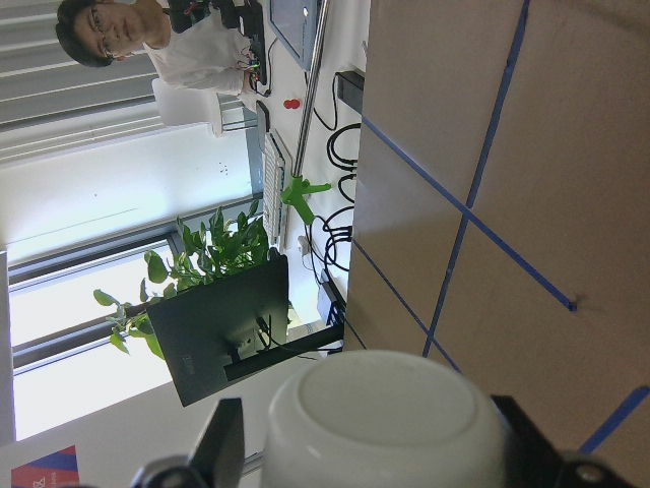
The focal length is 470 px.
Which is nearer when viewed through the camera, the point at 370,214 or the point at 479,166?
the point at 479,166

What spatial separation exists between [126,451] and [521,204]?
101.84 inches

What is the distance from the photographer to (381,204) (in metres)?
0.72

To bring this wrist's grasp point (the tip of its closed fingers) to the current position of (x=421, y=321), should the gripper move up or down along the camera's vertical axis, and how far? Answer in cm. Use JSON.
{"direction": "down", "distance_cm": 6.4}

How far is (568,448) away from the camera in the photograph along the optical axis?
0.52m

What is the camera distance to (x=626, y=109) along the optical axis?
343 mm

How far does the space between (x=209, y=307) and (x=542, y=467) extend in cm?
97.8

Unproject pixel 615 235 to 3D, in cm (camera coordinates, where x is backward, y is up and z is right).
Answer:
(-38.3, 0.5, 23.3)

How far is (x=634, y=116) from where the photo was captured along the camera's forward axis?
33.9 centimetres

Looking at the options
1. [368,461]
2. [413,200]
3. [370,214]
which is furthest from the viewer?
[370,214]

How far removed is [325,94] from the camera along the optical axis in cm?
91.7

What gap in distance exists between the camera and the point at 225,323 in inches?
43.24

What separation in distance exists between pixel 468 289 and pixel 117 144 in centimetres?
342.1

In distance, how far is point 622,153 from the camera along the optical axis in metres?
0.36

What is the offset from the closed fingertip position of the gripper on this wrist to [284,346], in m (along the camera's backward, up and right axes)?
(-1.059, -0.213, -0.130)

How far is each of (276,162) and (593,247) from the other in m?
0.95

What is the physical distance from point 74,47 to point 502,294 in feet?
3.96

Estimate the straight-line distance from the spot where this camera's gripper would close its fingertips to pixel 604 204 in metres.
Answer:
0.32

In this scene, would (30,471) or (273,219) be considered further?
(30,471)

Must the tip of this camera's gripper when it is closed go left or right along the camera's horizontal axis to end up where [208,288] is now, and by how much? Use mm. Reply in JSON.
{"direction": "left", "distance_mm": 269}

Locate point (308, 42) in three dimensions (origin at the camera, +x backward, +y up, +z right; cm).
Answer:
(-87.2, 36.9, -4.2)

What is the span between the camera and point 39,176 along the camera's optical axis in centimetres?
331.8

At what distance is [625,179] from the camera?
1.182 ft

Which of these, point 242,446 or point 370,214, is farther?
point 370,214

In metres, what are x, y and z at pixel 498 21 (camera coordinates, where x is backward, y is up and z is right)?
(-0.420, 0.197, 0.150)

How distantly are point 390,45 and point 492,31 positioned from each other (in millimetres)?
169

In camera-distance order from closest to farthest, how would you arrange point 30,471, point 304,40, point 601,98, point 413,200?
1. point 601,98
2. point 413,200
3. point 304,40
4. point 30,471
